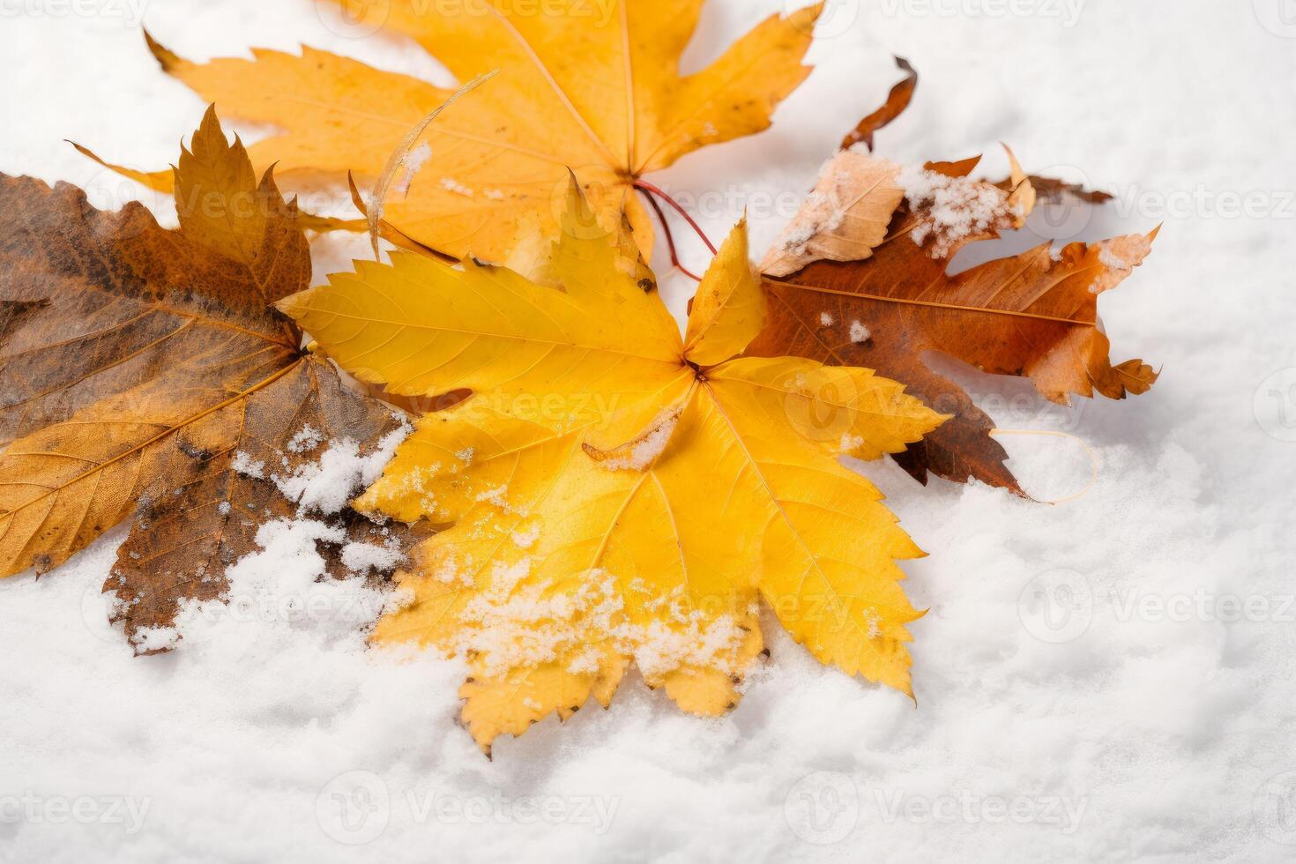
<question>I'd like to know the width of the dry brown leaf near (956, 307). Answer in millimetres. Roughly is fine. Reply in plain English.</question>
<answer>It measures about 64 millimeters.</answer>
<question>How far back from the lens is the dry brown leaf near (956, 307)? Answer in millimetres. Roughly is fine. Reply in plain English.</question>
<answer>Roughly 215 millimeters.</answer>
